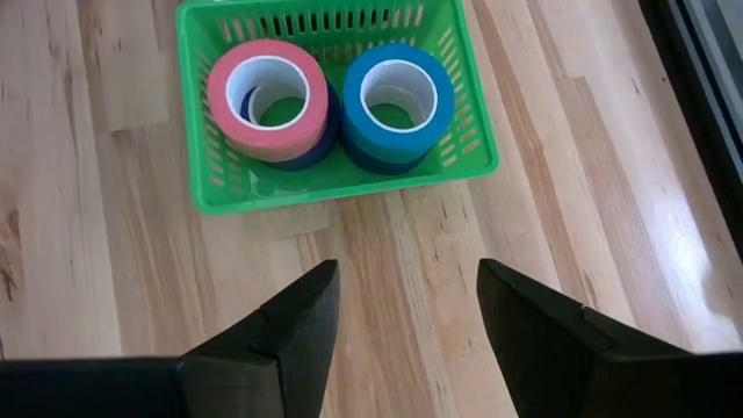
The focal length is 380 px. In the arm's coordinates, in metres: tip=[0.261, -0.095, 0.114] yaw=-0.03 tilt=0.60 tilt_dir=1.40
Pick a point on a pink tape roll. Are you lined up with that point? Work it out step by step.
Pink tape roll: pixel (267, 63)
Going straight down, the gripper lands at: (374, 287)
Error right in the picture ≈ -0.063 m
Error up in the picture ≈ 0.113 m
Picture right, in the arm's axes = (cos(yaw), sin(yaw)) = (cos(-0.03), sin(-0.03)) = (1.000, -0.030)
Picture up, in the arm's axes = (-sin(yaw), cos(yaw)) = (0.030, 1.000)
Move = error right · picture right + error up · picture up = -0.063 · (1.000, -0.030) + 0.113 · (0.030, 1.000) = (-0.060, 0.115) m
Target = tip + move = (0.261, -0.095) + (-0.060, 0.115) = (0.201, 0.020) m
Distance to move = √((-0.060)² + 0.115²) = 0.130 m
Lined up (within 0.02 m)? 0.130 ≥ 0.02, so no
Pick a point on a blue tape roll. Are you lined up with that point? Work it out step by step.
Blue tape roll: pixel (396, 76)
Going straight down, the gripper lands at: (374, 287)
Error right in the picture ≈ 0.007 m
Error up in the picture ≈ 0.116 m
Picture right, in the arm's axes = (cos(yaw), sin(yaw)) = (cos(-0.03), sin(-0.03)) = (1.000, -0.030)
Picture up, in the arm's axes = (-sin(yaw), cos(yaw)) = (0.030, 1.000)
Move = error right · picture right + error up · picture up = 0.007 · (1.000, -0.030) + 0.116 · (0.030, 1.000) = (0.010, 0.116) m
Target = tip + move = (0.261, -0.095) + (0.010, 0.116) = (0.271, 0.021) m
Distance to move = √(0.010² + 0.116²) = 0.116 m
Lined up (within 0.02 m)? 0.116 ≥ 0.02, so no
